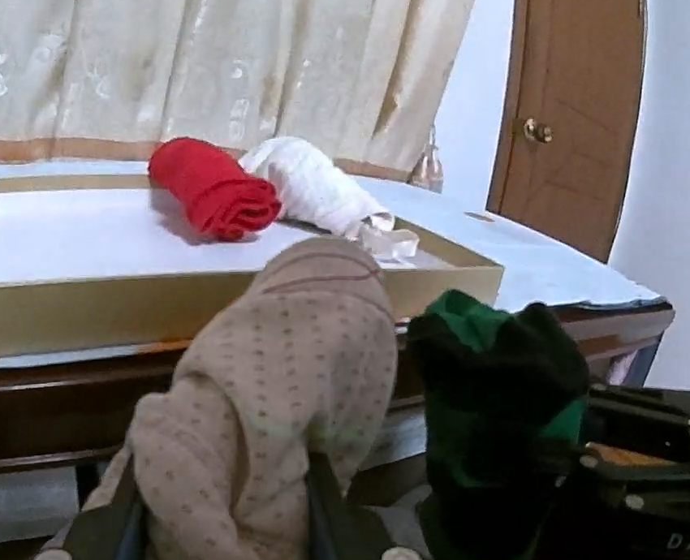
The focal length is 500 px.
is the camera less than 8 centimetres away from the cardboard tray at (x=160, y=308)
(yes/no)
Answer: no
which one closer to camera, the surface at (x=434, y=15) or the red roll at (x=217, y=189)?
Answer: red roll at (x=217, y=189)
What's the as-the-crow-flies distance from the surface at (x=398, y=110) to the red roll at (x=217, y=189), in centimeters? Number only.
Answer: 65.4
